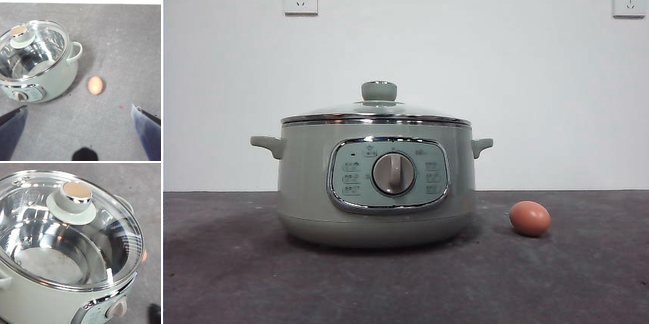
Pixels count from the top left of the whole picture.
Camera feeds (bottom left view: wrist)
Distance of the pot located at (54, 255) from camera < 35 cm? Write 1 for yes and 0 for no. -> 0
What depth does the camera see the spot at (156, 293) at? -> It's 56.5 cm away.
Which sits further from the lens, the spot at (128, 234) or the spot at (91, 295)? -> The spot at (128, 234) is more distant.
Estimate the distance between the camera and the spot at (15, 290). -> The depth is 35.4 cm.
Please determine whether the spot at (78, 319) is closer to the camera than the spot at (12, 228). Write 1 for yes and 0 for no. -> 1
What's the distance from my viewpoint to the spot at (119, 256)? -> Around 46.6 cm.
